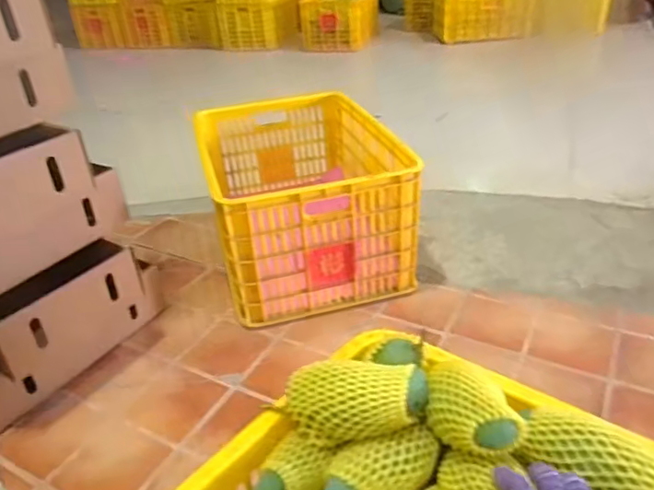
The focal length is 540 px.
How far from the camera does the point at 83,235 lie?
987 millimetres

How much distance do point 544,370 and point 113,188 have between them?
899 mm

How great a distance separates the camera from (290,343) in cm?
111.9

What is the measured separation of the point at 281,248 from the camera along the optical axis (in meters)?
1.08

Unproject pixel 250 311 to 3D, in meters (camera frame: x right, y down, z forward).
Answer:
(-0.162, 0.140, 1.133)

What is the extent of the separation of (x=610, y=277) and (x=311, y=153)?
0.89 m

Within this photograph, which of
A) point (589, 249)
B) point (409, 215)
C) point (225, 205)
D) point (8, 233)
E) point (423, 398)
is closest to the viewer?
point (423, 398)

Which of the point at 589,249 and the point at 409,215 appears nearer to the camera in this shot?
the point at 409,215

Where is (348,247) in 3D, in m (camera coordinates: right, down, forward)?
(0.045, 0.005, 1.126)

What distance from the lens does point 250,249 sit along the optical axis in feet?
3.47

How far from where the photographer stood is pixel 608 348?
1069 mm

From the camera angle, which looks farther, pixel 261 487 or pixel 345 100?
pixel 345 100

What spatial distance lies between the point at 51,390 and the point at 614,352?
107.9 cm

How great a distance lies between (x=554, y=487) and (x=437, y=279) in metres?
0.91

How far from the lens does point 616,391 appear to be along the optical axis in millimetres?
941

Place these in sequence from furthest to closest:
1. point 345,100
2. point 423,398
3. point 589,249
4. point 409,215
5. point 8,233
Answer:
point 345,100, point 589,249, point 409,215, point 8,233, point 423,398

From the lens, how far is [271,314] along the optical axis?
1145mm

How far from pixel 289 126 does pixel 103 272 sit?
0.78m

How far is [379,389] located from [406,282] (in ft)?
2.42

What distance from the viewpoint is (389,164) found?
4.036ft

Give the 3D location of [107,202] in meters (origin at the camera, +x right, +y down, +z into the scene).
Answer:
(-0.425, -0.083, 1.043)

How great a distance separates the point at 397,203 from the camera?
1100 millimetres

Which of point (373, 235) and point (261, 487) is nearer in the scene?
point (261, 487)
